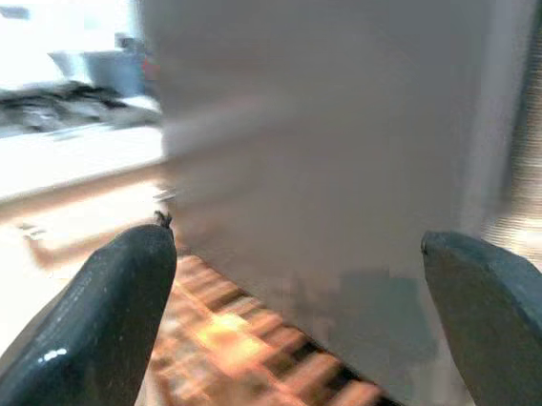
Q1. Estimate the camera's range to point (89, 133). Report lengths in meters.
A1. 0.530m

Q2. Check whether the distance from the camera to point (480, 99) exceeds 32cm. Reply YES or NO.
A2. NO

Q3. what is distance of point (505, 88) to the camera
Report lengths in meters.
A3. 0.191m

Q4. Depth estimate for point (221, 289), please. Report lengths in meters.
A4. 0.484m

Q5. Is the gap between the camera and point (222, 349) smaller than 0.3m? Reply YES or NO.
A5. NO

